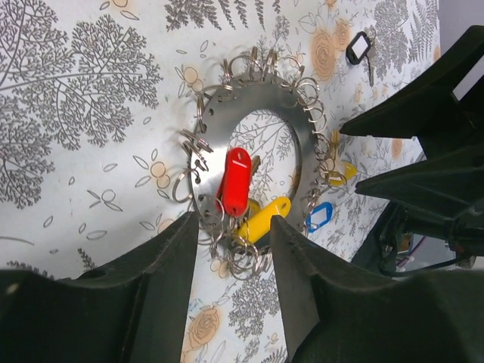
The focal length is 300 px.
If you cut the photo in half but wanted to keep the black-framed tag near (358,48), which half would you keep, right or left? Right
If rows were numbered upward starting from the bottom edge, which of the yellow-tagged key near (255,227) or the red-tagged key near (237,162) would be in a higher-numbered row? The red-tagged key
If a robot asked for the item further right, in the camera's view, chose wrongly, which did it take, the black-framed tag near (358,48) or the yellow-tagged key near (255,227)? The yellow-tagged key
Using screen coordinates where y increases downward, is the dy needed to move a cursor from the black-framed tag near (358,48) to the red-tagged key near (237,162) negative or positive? Positive
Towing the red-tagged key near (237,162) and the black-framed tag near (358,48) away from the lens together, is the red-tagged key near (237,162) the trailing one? Yes
